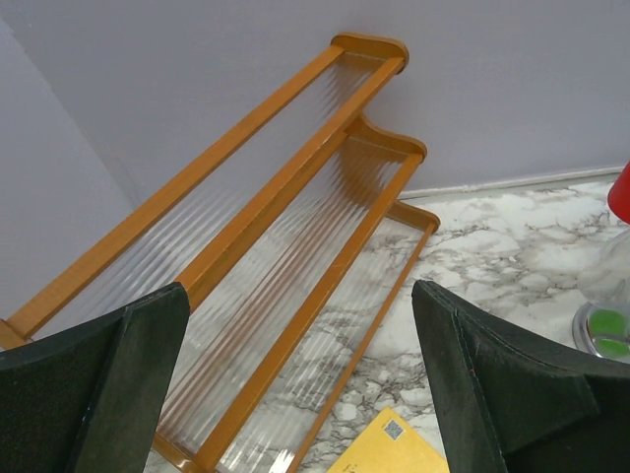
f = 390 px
point (28, 448) z distance from camera: 6.7 centimeters
point (586, 59) observed depth: 57.4 centimeters
point (497, 366) depth value: 8.2 centimeters
estimated depth of point (31, 439): 6.8 centimeters
point (42, 309) distance from viewpoint: 28.2 centimeters
distant one of point (509, 174), point (321, 303): point (509, 174)
